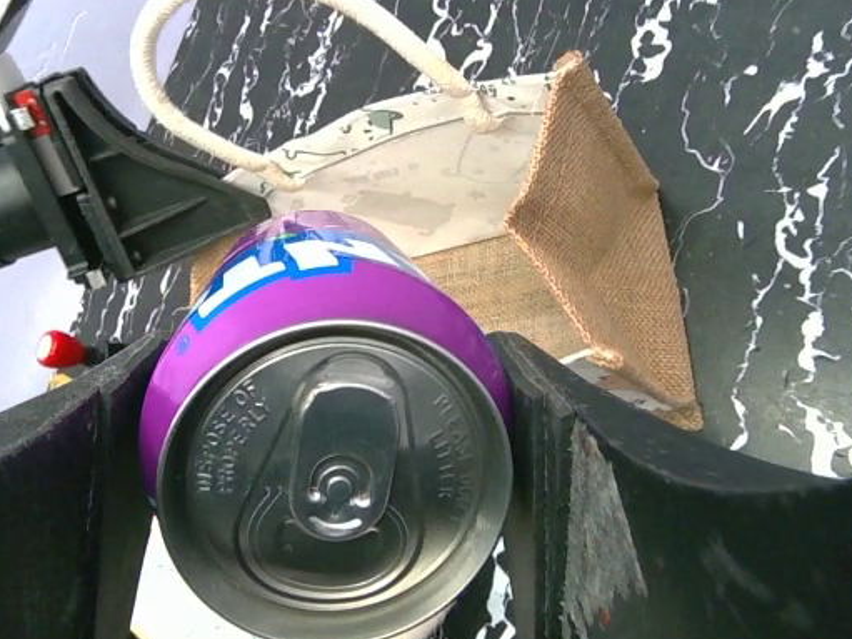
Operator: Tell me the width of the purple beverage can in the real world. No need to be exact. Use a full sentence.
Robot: The purple beverage can measures 6 centimetres across.
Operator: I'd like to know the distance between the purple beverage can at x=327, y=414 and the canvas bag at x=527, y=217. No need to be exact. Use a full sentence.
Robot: In the real scene, the purple beverage can at x=327, y=414 and the canvas bag at x=527, y=217 are separated by 17 centimetres, point to point.
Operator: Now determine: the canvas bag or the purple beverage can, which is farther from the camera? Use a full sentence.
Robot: Ranking the canvas bag and the purple beverage can by depth, the farther comes out as the canvas bag.
